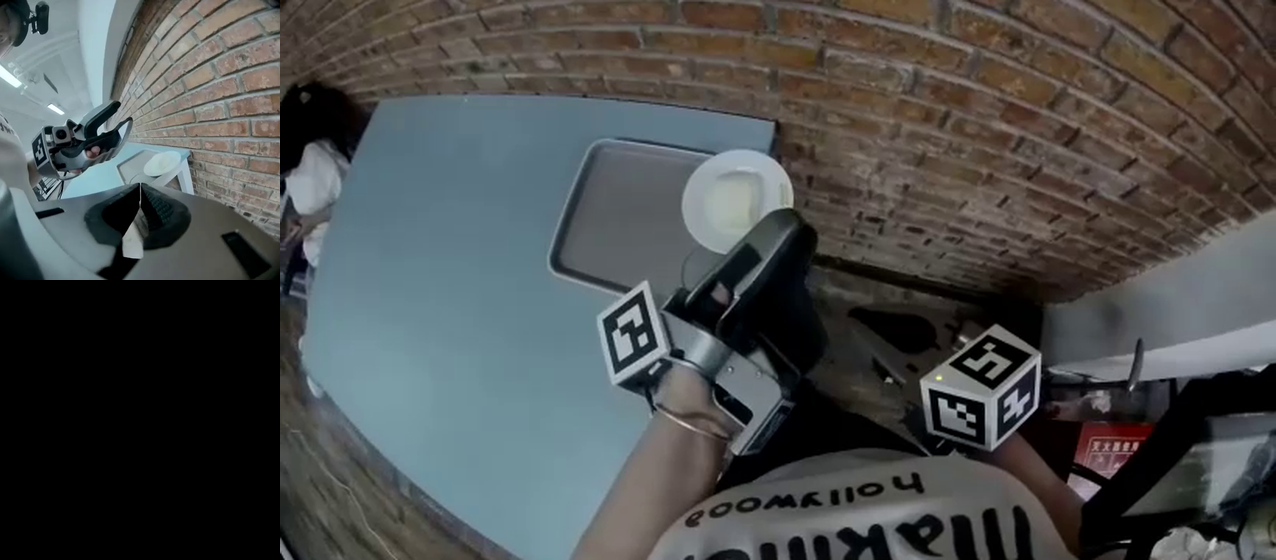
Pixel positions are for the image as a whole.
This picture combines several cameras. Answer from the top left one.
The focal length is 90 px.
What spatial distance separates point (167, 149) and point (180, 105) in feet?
0.88

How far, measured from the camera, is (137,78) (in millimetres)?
472

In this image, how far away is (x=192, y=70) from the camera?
0.21 meters

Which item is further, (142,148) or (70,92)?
(70,92)

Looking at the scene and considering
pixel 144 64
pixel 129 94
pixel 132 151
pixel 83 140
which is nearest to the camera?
pixel 83 140

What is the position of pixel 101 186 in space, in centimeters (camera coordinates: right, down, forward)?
(-20.5, 24.5, 39.6)

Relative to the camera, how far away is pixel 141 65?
38.3 centimetres

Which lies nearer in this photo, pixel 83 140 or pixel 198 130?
pixel 83 140

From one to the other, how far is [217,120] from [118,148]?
0.31 meters

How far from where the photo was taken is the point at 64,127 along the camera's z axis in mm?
120

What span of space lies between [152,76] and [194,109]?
26.1 centimetres

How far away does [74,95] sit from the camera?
2.76 meters

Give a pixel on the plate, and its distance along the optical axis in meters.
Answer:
(160, 162), 0.348 meters

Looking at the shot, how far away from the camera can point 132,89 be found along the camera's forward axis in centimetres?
57.8

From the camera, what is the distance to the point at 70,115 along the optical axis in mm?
3603

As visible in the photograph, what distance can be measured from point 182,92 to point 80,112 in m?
4.90

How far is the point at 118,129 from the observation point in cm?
15.0

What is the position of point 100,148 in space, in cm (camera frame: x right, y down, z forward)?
(-6.1, 1.3, 12.5)
